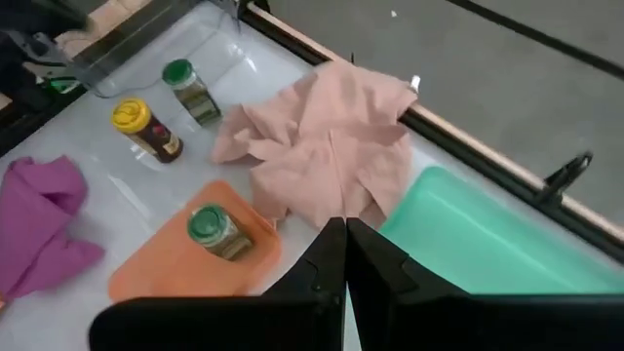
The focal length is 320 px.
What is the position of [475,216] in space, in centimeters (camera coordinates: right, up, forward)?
(20.3, -5.1, 40.6)

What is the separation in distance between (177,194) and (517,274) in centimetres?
47.7

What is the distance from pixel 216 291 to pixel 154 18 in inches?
21.74

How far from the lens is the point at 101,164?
0.520 m

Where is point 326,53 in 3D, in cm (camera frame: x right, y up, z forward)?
(1.5, 21.3, 54.0)

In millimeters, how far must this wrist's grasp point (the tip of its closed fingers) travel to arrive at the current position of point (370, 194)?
315

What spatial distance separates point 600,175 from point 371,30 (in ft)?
4.104

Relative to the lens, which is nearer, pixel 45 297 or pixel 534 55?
pixel 45 297

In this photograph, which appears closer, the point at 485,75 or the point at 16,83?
the point at 16,83

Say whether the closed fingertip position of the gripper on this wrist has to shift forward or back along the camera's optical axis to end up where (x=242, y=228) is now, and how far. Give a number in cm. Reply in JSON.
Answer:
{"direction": "forward", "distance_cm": 27.4}

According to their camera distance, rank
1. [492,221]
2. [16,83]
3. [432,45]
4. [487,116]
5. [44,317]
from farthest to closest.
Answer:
1. [432,45]
2. [487,116]
3. [16,83]
4. [44,317]
5. [492,221]

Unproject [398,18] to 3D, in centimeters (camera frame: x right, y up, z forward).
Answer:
(44.8, 88.4, 174.4)

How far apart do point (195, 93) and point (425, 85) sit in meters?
1.343

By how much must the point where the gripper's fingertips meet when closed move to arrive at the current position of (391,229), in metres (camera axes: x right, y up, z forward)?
(0.084, -0.048, 0.296)

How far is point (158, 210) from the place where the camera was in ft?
1.560

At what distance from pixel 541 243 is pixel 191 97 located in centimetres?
49.4

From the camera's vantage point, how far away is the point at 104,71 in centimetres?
59.8

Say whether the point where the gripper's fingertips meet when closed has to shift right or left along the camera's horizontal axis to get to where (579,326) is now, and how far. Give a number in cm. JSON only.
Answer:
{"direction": "right", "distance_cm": 1.9}

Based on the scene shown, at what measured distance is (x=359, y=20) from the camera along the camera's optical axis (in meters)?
1.767

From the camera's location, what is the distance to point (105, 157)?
52.5cm

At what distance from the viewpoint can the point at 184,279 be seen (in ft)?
1.395

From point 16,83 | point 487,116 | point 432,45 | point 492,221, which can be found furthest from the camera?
point 432,45

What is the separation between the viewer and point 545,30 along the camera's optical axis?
159.7 centimetres

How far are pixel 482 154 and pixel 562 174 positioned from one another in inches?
3.69

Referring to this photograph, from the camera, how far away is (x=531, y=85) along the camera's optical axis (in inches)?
58.29

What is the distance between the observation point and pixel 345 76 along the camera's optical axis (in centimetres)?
50.4

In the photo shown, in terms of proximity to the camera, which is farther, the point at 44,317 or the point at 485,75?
the point at 485,75
